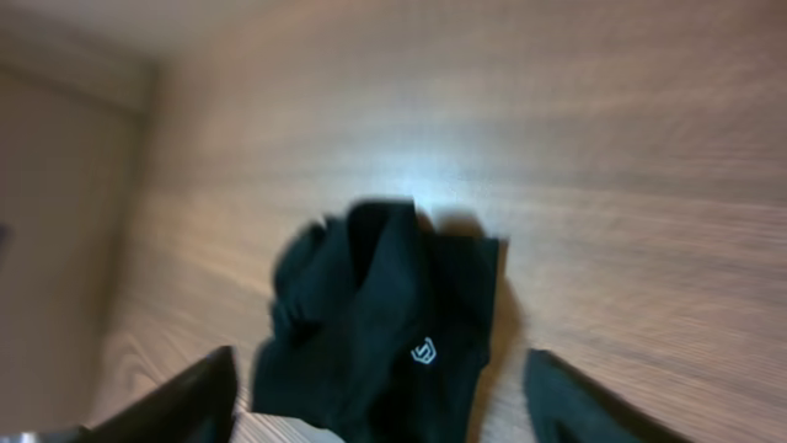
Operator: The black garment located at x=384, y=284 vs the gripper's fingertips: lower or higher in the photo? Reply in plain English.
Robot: The black garment located at x=384, y=284 is higher in the photo.
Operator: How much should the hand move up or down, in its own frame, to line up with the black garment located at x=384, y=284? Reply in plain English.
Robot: Go 8.7cm down.
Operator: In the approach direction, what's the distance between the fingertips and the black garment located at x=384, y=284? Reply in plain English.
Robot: I'd say 16.6cm.
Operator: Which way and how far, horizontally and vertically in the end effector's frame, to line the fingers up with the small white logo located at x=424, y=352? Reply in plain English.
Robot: Move 2.3cm to the right and 11.8cm down.
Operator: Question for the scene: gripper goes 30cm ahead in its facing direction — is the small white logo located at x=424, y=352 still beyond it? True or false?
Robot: False.
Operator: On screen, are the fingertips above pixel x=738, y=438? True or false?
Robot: True.
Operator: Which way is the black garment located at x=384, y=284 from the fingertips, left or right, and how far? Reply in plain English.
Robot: 0.5cm to the left, roughly.
